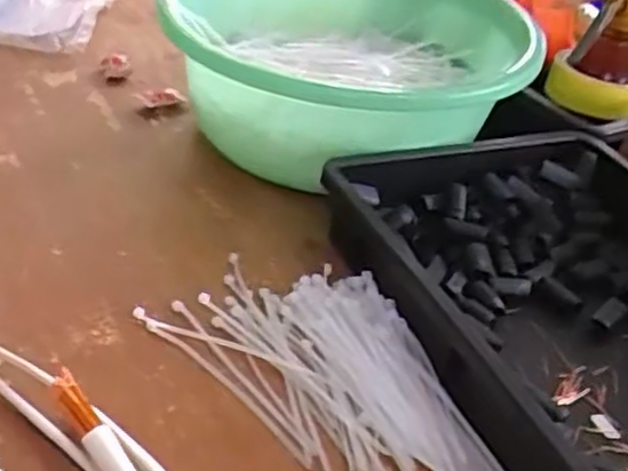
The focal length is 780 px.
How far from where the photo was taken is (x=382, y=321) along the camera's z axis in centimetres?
50.3

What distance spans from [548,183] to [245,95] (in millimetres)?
249

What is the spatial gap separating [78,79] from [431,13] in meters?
0.35

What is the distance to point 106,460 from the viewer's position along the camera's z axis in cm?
35.0

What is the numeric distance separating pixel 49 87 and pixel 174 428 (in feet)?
1.41

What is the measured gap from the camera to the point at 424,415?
457mm

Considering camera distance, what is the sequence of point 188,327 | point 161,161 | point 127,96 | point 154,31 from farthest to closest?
1. point 154,31
2. point 127,96
3. point 161,161
4. point 188,327

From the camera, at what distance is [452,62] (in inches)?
29.48

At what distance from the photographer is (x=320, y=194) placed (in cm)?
64.3

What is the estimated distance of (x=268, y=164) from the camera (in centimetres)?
63.9

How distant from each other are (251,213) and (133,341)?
174 mm

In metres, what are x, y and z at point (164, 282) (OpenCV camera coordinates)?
(-0.103, 0.033, 0.530)

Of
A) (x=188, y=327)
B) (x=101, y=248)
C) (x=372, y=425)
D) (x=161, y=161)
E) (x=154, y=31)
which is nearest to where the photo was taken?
(x=372, y=425)

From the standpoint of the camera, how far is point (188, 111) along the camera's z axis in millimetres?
730

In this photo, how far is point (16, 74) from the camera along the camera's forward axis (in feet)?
2.47

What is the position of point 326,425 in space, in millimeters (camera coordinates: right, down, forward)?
(7, 110, 449)

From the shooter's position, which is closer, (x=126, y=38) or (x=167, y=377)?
(x=167, y=377)

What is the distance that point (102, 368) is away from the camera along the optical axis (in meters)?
0.46

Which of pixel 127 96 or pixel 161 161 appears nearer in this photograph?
pixel 161 161

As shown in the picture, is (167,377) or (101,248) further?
(101,248)

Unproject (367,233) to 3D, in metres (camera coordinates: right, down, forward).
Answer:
(0.035, -0.001, 0.533)

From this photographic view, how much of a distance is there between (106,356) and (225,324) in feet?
0.26

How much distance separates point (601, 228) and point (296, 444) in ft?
1.08
